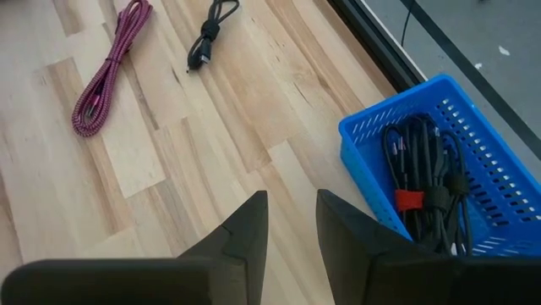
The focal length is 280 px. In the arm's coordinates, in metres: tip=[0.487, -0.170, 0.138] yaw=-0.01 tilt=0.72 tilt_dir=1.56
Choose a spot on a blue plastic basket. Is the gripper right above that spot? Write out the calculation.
Blue plastic basket: pixel (439, 177)
Where the gripper would land: (279, 232)
Offset right in the picture ≈ 0.130 m
Offset up in the picture ≈ 0.040 m
Picture right, in the arm's axes = (cos(yaw), sin(yaw)) = (cos(-0.01), sin(-0.01)) = (1.000, -0.010)
Picture up, in the arm's axes = (-sin(yaw), cos(yaw)) = (0.010, 1.000)
Move = offset right × picture right + offset up × picture up = 0.130 × (1.000, -0.010) + 0.040 × (0.010, 1.000) = (0.130, 0.039) m
Target = tip + move = (0.487, -0.170) + (0.130, 0.039) = (0.617, -0.131) m
Distance to move = √(0.130² + 0.039²) = 0.136 m
Lined up (within 0.02 m)? 0.136 ≥ 0.02, so no
